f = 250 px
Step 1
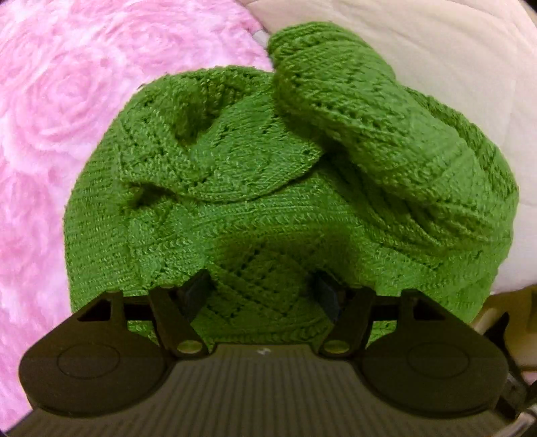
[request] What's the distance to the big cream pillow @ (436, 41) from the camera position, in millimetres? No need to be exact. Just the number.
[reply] 112
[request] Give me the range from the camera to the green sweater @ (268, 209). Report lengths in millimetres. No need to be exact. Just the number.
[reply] 133
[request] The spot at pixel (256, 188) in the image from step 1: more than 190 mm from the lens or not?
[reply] No.
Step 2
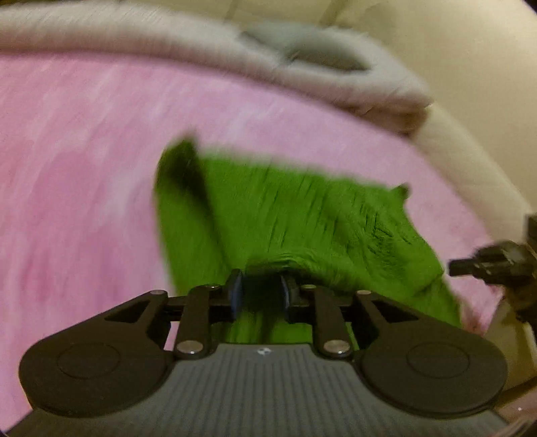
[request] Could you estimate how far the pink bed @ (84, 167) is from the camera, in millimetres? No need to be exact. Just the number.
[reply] 227
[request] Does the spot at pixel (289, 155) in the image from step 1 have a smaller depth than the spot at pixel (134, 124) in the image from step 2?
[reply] Yes.
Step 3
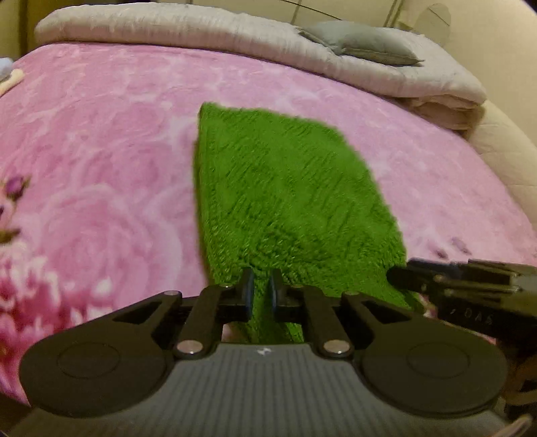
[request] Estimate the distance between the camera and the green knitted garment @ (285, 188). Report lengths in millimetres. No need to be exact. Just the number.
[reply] 207
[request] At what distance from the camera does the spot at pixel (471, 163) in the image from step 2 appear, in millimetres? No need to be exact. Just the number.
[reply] 849
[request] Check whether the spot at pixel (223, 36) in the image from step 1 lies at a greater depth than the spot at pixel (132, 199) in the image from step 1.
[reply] Yes.
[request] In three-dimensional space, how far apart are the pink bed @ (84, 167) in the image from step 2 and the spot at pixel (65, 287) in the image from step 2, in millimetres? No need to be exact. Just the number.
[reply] 149
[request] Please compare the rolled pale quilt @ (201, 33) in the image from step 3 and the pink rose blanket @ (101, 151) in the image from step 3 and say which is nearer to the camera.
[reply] pink rose blanket
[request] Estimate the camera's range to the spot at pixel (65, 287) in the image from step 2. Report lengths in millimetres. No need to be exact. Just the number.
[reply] 139
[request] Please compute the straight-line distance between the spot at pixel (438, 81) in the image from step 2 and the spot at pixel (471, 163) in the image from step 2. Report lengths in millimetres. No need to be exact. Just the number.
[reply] 634
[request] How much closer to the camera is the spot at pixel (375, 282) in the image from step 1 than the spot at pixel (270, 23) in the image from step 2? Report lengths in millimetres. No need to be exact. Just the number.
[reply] 650
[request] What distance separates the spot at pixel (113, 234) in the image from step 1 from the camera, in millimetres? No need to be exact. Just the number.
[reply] 132
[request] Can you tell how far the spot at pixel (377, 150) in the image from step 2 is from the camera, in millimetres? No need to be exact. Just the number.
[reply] 723
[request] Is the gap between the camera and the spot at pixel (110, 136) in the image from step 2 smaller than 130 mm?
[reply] No.
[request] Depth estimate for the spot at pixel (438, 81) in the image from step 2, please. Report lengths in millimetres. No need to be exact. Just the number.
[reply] 1091
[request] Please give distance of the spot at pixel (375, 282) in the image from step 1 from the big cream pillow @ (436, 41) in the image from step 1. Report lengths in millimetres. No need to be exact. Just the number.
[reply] 176
